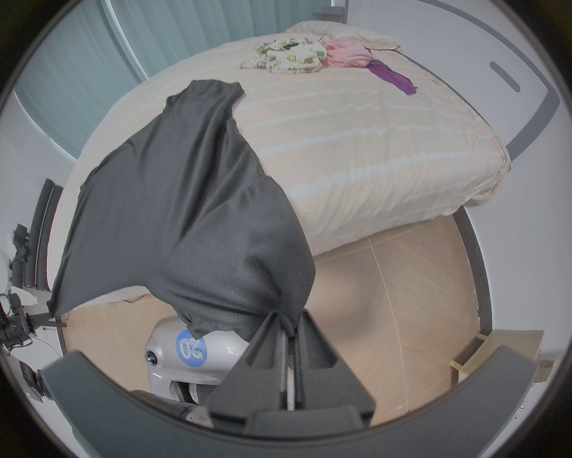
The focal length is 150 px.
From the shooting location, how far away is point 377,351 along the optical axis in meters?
0.449

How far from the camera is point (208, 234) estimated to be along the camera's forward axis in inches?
6.63

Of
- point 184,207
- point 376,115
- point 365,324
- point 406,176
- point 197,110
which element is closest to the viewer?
point 184,207

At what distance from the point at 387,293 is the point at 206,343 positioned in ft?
2.094

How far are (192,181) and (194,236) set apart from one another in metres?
0.081

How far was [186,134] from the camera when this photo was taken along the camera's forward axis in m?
0.243

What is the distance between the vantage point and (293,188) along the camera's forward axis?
0.198m

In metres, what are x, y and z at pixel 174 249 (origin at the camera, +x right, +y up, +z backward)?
(-0.143, -0.026, -0.171)

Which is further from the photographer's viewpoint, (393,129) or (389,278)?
(389,278)

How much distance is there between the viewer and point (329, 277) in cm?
56.4

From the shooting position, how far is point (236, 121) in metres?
0.251

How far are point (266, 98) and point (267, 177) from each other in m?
0.232

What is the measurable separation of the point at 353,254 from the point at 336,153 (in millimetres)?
475

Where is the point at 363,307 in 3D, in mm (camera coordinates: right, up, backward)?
(298, -298, -514)

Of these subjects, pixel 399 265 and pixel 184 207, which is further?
pixel 399 265

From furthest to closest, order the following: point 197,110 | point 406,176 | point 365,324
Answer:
point 365,324
point 197,110
point 406,176

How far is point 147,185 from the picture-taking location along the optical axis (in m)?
0.208

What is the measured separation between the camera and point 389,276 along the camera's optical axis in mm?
541

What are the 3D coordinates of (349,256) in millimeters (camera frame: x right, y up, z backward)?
(256, -110, -582)

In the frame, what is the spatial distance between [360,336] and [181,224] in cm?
66.3

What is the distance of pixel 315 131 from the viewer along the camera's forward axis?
225mm

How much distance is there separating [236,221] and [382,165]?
0.225 meters
